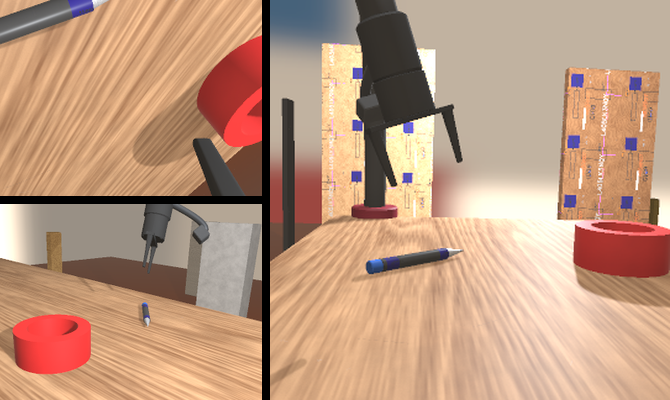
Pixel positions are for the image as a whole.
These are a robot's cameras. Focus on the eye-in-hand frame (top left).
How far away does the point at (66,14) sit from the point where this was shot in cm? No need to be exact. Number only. 17
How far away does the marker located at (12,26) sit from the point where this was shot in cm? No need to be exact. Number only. 17
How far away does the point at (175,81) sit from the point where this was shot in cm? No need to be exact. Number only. 29
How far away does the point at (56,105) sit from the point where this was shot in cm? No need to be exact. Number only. 24
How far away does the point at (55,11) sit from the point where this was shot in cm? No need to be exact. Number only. 17
